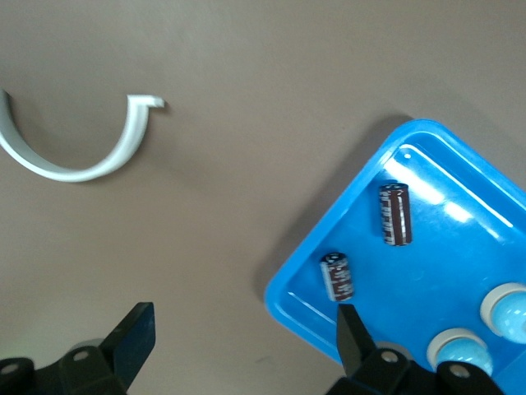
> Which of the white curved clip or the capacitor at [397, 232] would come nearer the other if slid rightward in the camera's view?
The white curved clip.
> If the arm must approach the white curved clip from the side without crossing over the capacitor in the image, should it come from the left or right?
Left.
